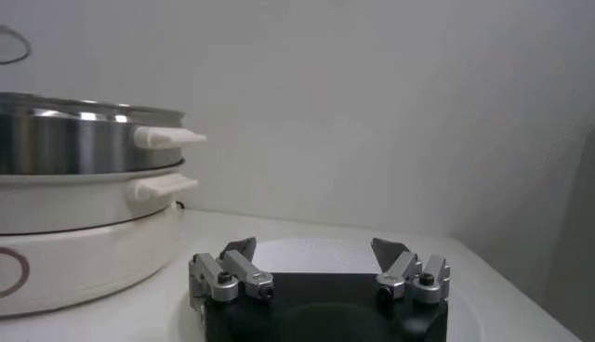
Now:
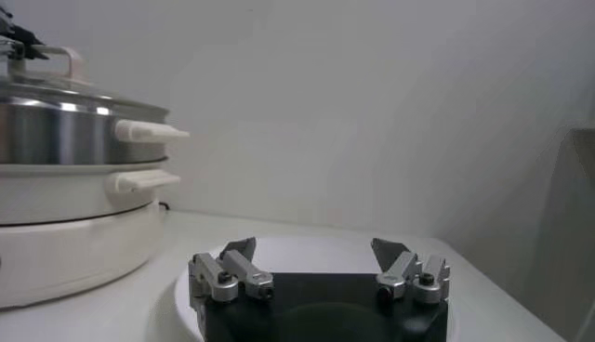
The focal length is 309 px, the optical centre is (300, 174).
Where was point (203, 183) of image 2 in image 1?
[217, 182]
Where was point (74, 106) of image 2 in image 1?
[94, 115]
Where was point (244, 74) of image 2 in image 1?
[258, 73]
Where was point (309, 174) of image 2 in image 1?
[322, 173]
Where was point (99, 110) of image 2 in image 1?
[117, 118]
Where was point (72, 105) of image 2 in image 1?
[92, 114]
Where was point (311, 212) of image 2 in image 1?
[325, 211]
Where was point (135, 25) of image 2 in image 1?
[148, 25]
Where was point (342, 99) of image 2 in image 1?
[357, 97]
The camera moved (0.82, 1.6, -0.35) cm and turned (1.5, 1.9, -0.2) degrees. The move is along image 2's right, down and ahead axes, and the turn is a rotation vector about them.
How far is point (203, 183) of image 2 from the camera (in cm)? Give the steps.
Match in image 1: (217, 182)
Lens distortion: small
Without the rotation = (217, 182) rotated by (-1.5, -1.9, 0.2) degrees = (206, 190)
Parallax in y = 190 - 183 = 7 px, too small to triangulate
Depth: about 72.4 cm
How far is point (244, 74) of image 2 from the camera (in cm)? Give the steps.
Match in image 1: (258, 73)
Lens distortion: small
Without the rotation = (258, 73) rotated by (-1.5, -1.9, 0.2) degrees = (248, 81)
Parallax in y = 81 - 74 = 7 px, too small to triangulate
Depth: about 68.1 cm
